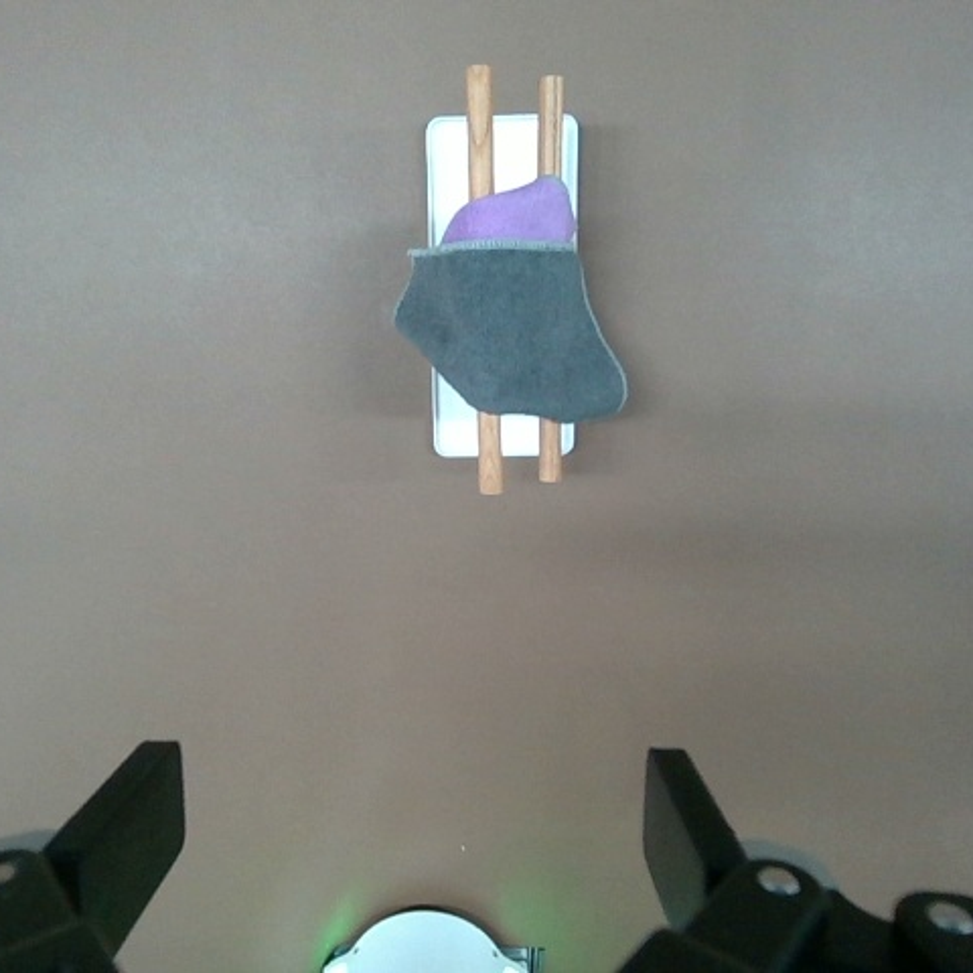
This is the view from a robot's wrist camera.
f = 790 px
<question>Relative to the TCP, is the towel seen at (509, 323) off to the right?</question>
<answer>Yep</answer>
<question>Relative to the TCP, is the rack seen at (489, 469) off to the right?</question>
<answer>Yep</answer>
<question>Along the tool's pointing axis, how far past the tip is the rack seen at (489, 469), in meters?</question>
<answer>0.322 meters</answer>
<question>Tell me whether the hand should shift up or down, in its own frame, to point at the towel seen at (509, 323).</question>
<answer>Up</answer>
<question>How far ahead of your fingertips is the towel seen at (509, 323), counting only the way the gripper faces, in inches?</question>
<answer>12.0 inches</answer>
